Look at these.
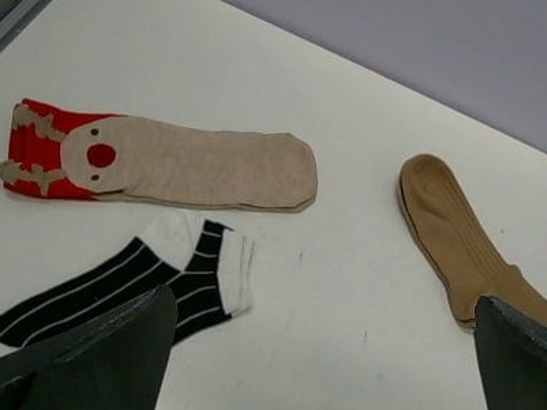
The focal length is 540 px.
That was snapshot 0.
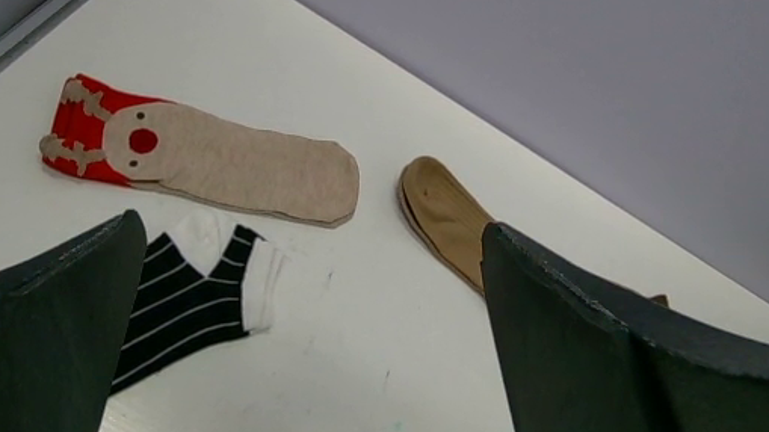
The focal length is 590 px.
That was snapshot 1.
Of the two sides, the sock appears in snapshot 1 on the left.
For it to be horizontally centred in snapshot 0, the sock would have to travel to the right.
